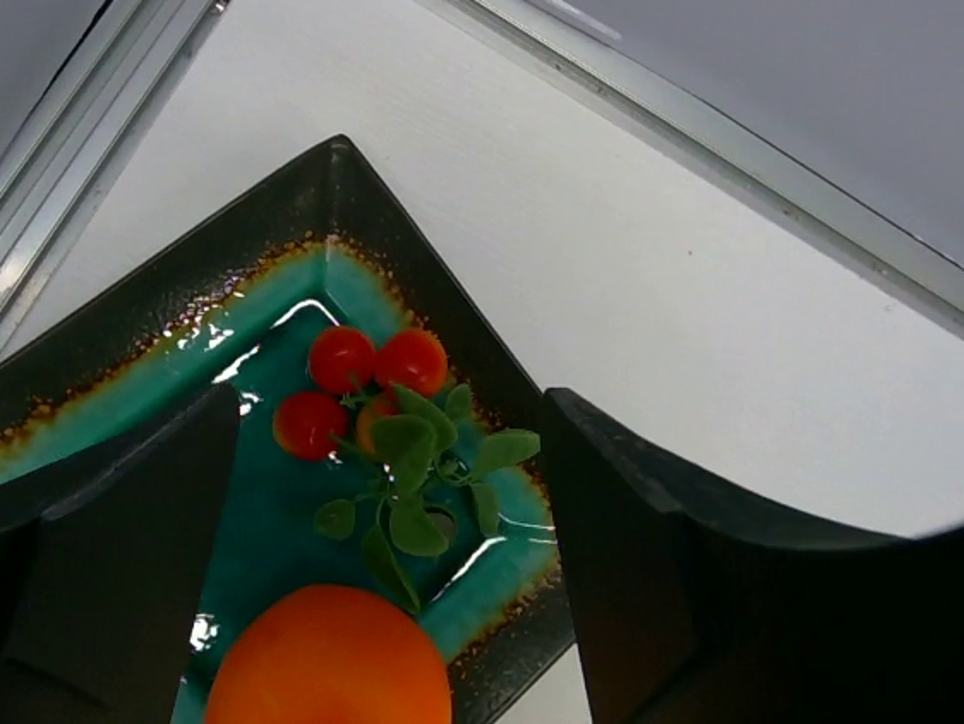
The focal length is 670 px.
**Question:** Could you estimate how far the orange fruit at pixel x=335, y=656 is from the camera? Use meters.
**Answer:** 0.201m

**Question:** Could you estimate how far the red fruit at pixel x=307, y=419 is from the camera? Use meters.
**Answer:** 0.252m

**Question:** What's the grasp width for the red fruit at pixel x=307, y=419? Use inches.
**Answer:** 1.0in

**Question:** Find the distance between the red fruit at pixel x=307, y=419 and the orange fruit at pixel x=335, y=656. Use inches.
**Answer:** 3.3in

